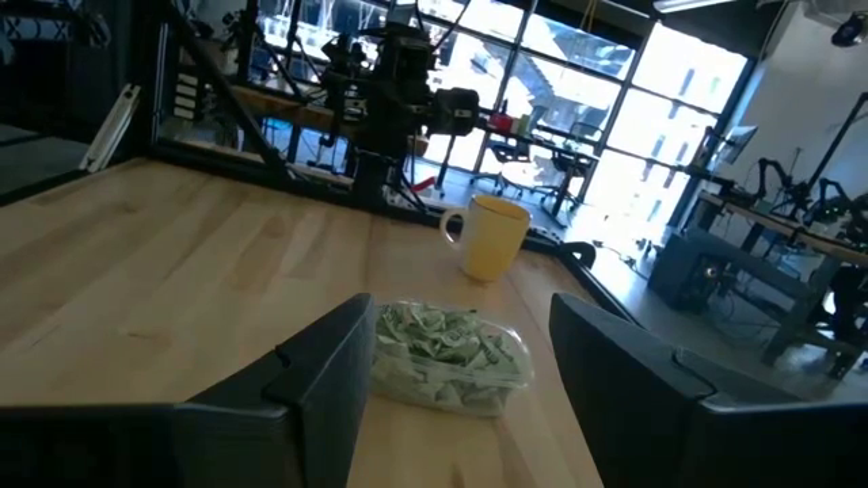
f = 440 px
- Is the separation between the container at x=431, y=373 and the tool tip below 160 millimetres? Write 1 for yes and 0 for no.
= 0
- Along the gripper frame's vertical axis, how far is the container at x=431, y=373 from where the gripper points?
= down by 152 millimetres
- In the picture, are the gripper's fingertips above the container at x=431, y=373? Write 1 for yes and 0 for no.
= 1
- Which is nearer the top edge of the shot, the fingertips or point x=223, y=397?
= the fingertips
